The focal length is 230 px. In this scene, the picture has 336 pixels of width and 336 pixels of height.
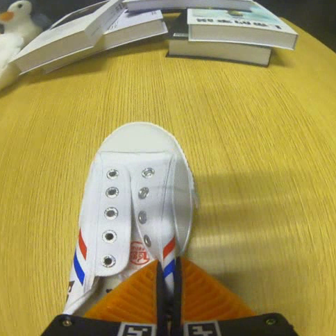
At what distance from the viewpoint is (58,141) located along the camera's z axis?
0.256 meters

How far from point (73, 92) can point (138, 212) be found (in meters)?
0.257

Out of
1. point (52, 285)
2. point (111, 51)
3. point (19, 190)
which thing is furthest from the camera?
point (111, 51)

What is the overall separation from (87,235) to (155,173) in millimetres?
72

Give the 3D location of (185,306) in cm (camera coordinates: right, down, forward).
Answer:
(0.8, 7.4, 8.8)

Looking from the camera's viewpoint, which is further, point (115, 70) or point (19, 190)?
point (115, 70)

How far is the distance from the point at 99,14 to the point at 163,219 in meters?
0.389

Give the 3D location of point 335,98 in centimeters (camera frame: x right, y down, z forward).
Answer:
(24.9, -12.2, 25.8)

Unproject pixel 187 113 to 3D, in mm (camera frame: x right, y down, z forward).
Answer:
(22, -72, 257)

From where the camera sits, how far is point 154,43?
36.4 centimetres

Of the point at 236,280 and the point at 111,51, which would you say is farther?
the point at 111,51

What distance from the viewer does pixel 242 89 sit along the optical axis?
0.899 ft

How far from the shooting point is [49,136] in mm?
263

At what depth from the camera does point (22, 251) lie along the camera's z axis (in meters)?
0.187

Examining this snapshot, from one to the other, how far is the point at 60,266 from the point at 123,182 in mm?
114

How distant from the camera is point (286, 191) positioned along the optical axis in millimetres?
195

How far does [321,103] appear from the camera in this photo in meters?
0.253

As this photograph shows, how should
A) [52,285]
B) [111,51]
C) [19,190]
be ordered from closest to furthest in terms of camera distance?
[52,285] → [19,190] → [111,51]

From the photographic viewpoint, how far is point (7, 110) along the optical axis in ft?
1.026

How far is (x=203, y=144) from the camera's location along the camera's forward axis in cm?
23.3

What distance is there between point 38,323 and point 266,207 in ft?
0.857

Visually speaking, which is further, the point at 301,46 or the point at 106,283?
the point at 301,46

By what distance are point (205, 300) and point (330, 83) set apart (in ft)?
1.272
